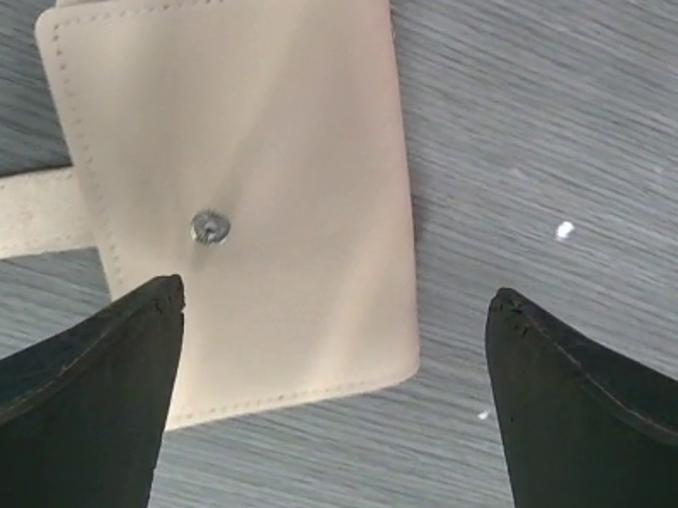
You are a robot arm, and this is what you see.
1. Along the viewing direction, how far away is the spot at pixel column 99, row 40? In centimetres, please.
14.1 cm
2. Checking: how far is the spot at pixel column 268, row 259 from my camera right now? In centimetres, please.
16.3 cm
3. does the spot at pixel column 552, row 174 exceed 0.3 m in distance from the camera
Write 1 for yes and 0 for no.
0
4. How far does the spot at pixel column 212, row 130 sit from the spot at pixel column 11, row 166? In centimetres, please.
5.6 cm
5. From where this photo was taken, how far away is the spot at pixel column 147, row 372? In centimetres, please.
12.5 cm
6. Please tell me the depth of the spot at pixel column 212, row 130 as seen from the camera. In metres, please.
0.151 m
